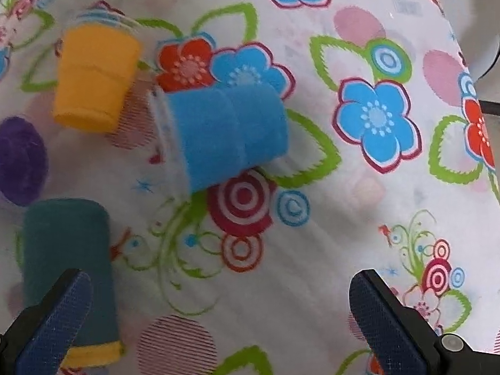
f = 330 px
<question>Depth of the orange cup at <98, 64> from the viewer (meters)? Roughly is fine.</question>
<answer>~0.21 m</answer>
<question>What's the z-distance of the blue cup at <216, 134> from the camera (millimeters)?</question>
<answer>~188 mm</answer>
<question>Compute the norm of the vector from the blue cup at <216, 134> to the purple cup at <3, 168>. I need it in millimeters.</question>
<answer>~167 mm</answer>
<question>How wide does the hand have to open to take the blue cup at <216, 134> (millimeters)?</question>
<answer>~57 mm</answer>
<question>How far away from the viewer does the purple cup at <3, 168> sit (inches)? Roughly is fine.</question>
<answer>~8 in</answer>
